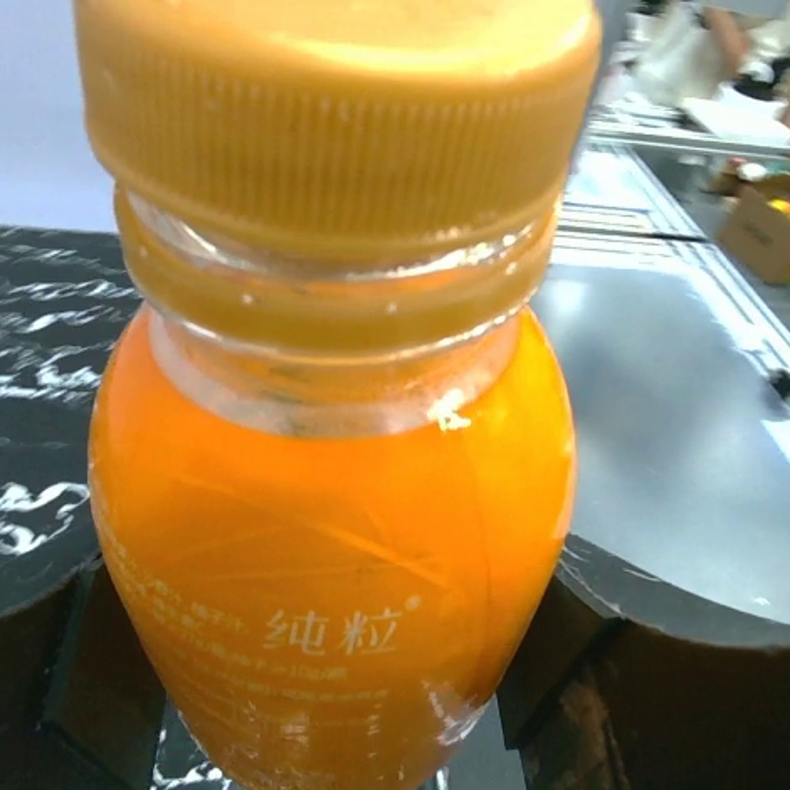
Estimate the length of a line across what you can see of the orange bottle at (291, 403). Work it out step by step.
Physical span ~ 5.8 cm
Opposite edges: (96, 403), (568, 403)
Apparent span = 568 - 96 = 472 px
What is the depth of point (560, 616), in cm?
8.6
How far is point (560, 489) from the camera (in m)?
0.079
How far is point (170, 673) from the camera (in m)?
0.088
